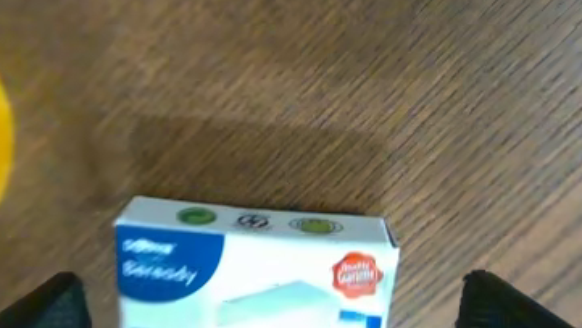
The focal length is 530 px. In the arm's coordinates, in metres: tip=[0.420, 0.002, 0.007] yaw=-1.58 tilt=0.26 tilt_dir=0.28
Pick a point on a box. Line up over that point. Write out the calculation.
Box: at (255, 288)
Going straight down, the gripper lands at: (275, 294)
Offset right in the picture ≈ -0.004 m
Offset up in the picture ≈ 0.001 m
Picture right, in the arm's axes = (cos(yaw), sin(yaw)) = (cos(-1.58), sin(-1.58)) = (-0.009, -1.000)
Picture up, in the arm's axes = (-sin(yaw), cos(yaw)) = (1.000, -0.009)
Move = offset right * picture right + offset up * picture up = -0.004 * (-0.009, -1.000) + 0.001 * (1.000, -0.009) = (0.001, 0.004) m
New position = tip + move = (0.420, 0.002) + (0.001, 0.004) = (0.421, 0.006) m
Distance to move = sqrt(0.001^2 + 0.004^2) = 0.004 m
Lined up before the move (within 0.02 m)? 0.004 < 0.02, so yes
